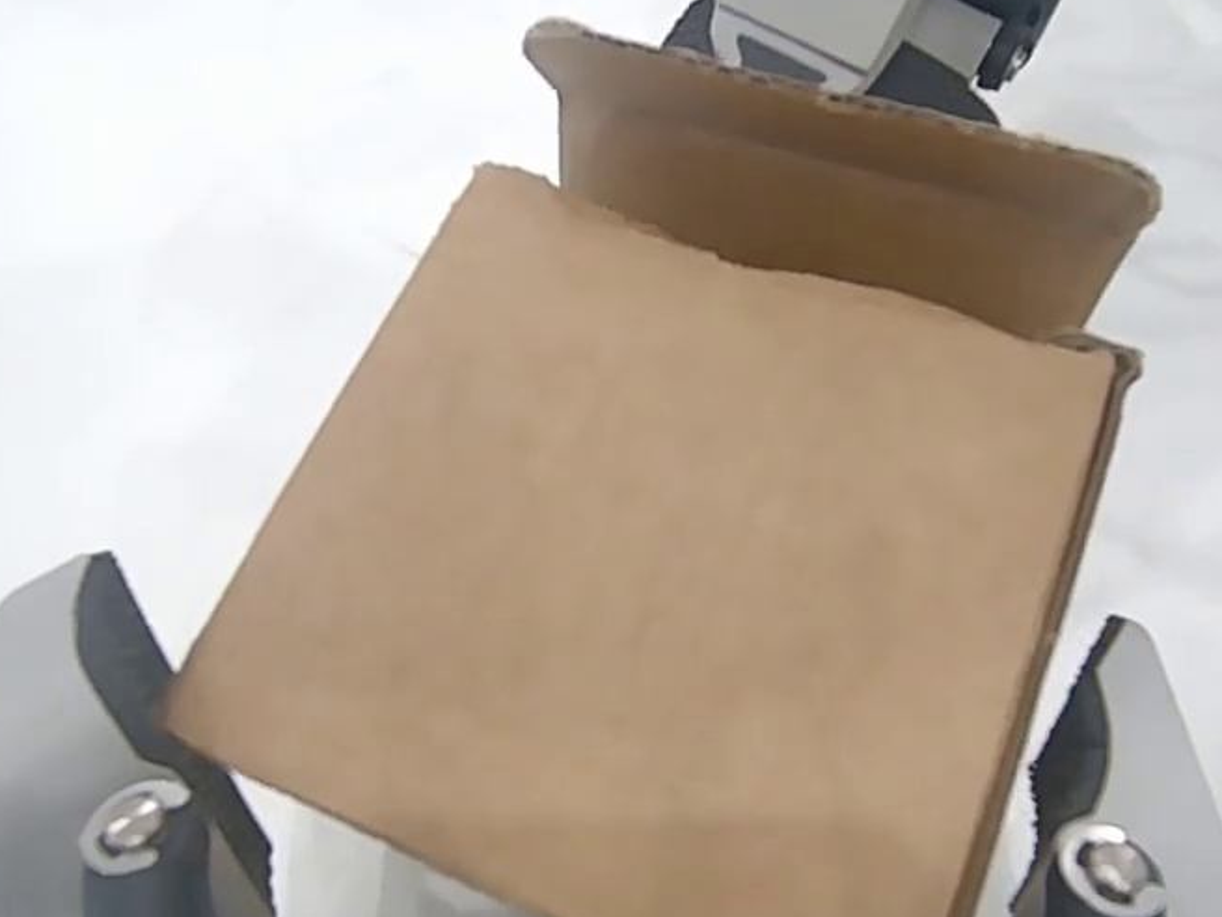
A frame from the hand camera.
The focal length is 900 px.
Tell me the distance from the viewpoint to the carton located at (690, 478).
approx. 4.1 inches
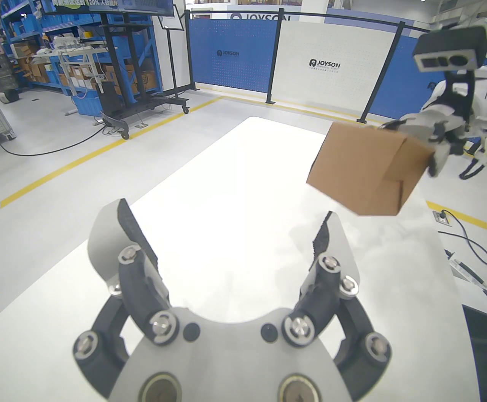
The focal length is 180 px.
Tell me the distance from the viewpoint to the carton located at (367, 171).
approx. 7.0 inches
